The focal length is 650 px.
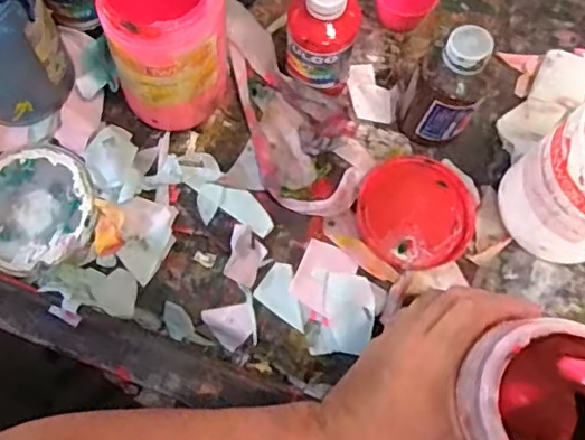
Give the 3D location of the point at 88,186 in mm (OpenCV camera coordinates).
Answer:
(-179, -30, 551)

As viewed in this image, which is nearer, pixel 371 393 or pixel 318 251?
pixel 371 393

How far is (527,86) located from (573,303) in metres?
0.195

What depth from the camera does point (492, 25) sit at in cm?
63.3

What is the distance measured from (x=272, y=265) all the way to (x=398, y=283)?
0.343ft

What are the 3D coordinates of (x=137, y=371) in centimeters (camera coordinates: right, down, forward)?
(-12.4, 11.7, 52.2)

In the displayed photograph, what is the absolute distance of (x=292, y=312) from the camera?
54.8cm

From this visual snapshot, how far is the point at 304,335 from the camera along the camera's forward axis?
55.1cm

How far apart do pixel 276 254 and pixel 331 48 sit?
18.0 centimetres

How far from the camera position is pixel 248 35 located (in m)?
0.594

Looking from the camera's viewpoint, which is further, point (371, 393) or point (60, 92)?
point (60, 92)

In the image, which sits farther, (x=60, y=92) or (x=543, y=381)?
(x=60, y=92)

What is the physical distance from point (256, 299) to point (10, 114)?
0.912 feet

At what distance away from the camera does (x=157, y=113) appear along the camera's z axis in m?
0.542

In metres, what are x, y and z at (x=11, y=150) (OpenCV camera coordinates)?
(-0.257, -0.063, 0.565)

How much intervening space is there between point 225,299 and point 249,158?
12.3 centimetres

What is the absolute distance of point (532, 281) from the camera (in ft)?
1.862

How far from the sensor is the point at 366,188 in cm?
56.8

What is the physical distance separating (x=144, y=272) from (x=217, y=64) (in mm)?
182

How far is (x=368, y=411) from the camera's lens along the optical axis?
0.430 meters

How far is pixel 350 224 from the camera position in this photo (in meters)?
0.569
